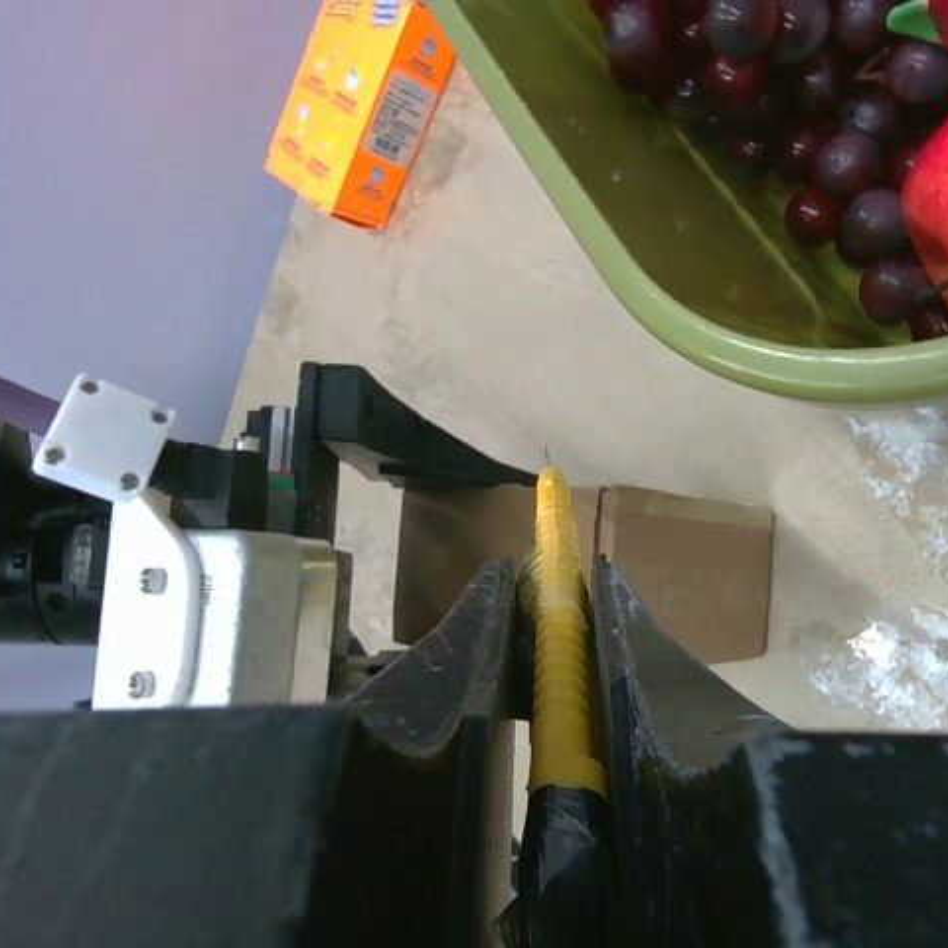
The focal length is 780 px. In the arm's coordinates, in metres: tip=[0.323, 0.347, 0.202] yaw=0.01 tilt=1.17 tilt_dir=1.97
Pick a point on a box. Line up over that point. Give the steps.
Box: pixel (378, 60)
Going straight down, the gripper lands at: (897, 588)
Offset right in the image ≈ -0.261 m
Offset up in the image ≈ 0.314 m
Image right, in the arm's axes = (cos(yaw), sin(yaw)) = (cos(0.01), sin(0.01)) = (1.000, 0.010)
Image up, in the arm's axes = (-sin(yaw), cos(yaw)) = (-0.010, 1.000)
Move = offset right × image right + offset up × image up = -0.261 × (1.000, 0.010) + 0.314 × (-0.010, 1.000) = (-0.264, 0.311) m
Goal = tip + move = (0.323, 0.347) + (-0.264, 0.311) = (0.059, 0.658) m
Length of the move = √((-0.264)² + 0.311²) = 0.408 m
Already lined up (within 0.02 m)? 0.408 ≥ 0.02, so no
